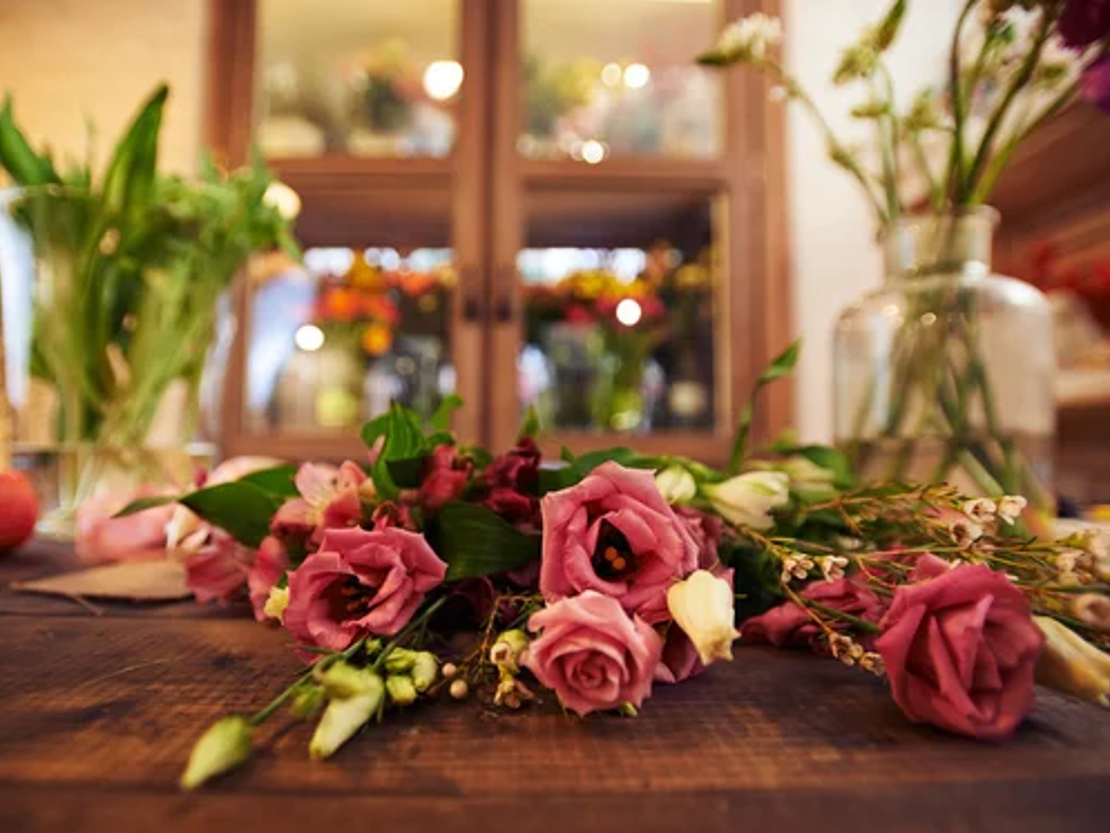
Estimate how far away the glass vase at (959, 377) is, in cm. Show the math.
Edge pixels: (964, 213), (964, 490)
Real size ≈ 25.3 cm
Size in the image = 490 − 213 = 277 px
Focal length ≈ 680 px
Depth = focal length × real size ÷ size in the image = 680 × 25.3 ÷ 277 = 62.1 cm
